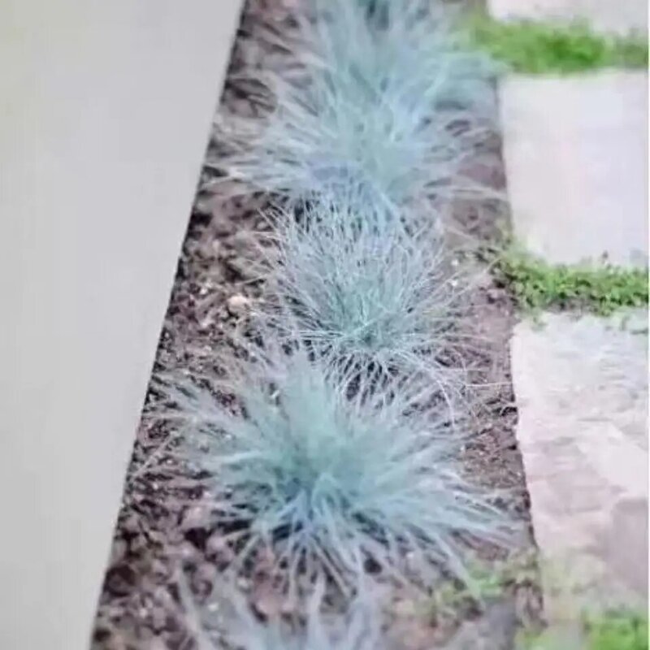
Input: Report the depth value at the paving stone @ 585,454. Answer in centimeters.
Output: The camera is 166.2 centimeters from the paving stone @ 585,454.
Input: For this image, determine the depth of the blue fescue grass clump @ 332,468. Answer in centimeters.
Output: It's roughly 160.4 centimeters from the lens.
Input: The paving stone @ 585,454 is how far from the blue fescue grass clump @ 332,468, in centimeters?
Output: Estimated: 23.4 centimeters.
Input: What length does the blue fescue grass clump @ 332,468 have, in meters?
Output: It comes to about 0.328 meters.
